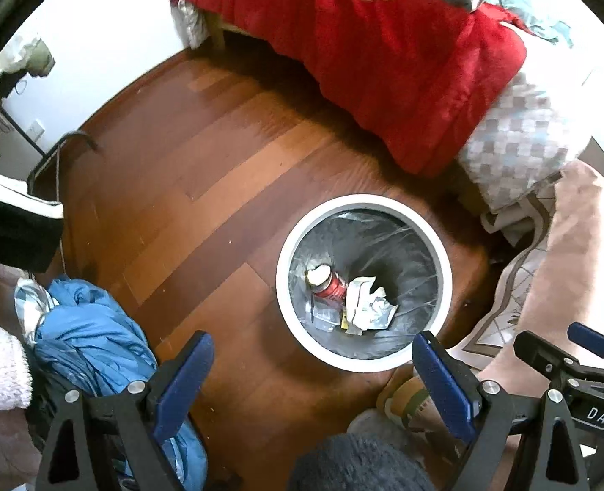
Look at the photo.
Tell me if the red can is nearer to the camera than 0.9 metres. If something is missing from the image, reply "none".
yes
Which of the spot at pixel column 143, row 147 or the spot at pixel column 317, row 73 is the shorter distance from the camera?
the spot at pixel column 317, row 73
Give a pixel on the round white bin, and its distance along the optical axis in m. If something is missing from the image, reply "none".
column 445, row 268, 0.338 metres
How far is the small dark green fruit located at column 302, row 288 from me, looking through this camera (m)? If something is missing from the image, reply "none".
none
